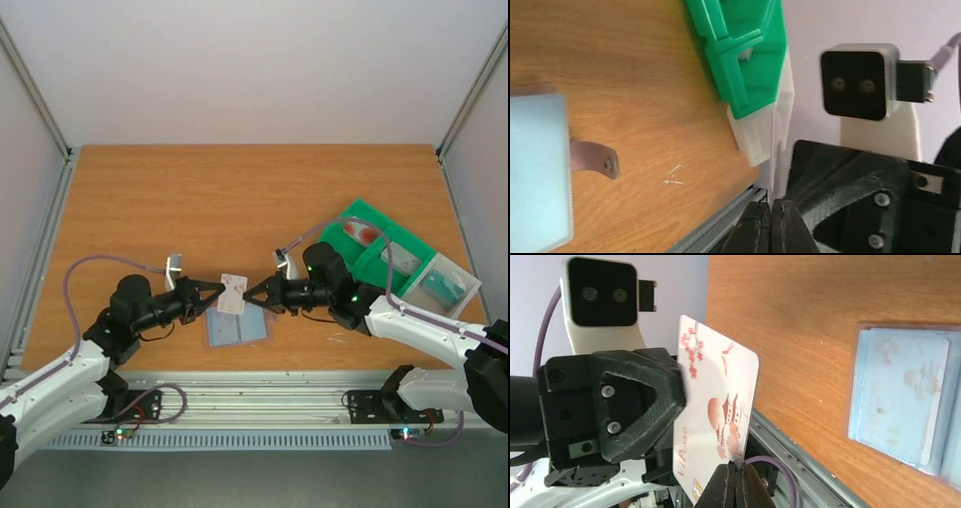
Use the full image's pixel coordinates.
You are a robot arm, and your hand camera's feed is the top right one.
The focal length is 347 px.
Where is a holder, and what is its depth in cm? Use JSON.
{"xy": [524, 180], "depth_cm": 18.9}
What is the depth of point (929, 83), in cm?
19.2
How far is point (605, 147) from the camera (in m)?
0.229
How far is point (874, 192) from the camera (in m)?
0.175
